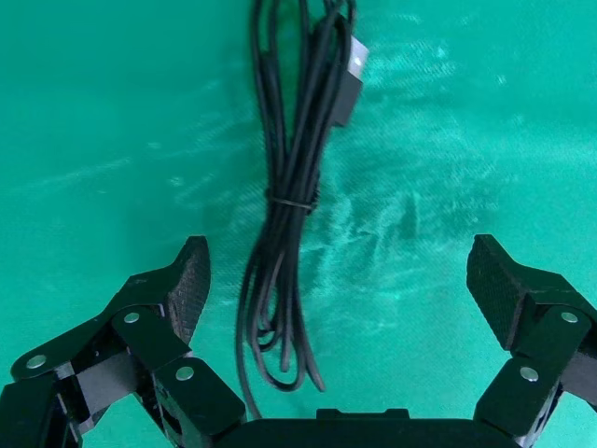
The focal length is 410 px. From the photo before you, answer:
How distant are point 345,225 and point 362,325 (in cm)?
4.7

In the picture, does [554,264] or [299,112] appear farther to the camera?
[554,264]

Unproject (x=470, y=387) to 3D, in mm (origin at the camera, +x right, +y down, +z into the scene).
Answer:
(87, 83, 200)

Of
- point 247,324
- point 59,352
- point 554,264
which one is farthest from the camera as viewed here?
point 554,264

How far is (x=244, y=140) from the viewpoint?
0.509 feet

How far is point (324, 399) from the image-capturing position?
7.33 inches

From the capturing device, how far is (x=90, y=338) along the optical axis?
96mm

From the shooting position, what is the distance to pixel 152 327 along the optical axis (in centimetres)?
9.6

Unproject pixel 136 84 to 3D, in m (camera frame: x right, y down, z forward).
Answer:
(-0.057, -0.049, 0.145)

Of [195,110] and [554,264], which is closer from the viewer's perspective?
[195,110]

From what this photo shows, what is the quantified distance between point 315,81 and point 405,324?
4.48 inches

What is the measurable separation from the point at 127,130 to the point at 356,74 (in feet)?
0.280

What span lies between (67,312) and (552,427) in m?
0.249

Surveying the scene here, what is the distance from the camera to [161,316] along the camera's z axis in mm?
106

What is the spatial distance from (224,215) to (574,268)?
172 millimetres

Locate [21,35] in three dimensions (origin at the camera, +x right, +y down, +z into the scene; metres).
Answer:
(-0.090, -0.061, 0.136)

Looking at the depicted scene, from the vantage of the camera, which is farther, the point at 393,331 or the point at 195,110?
the point at 393,331

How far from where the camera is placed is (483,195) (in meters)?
0.178

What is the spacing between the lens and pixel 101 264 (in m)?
0.156

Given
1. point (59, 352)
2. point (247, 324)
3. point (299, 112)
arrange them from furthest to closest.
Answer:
point (247, 324), point (299, 112), point (59, 352)

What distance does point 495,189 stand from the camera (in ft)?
0.583

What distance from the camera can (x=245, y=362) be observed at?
0.578ft

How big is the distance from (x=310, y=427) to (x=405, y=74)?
13.8 centimetres
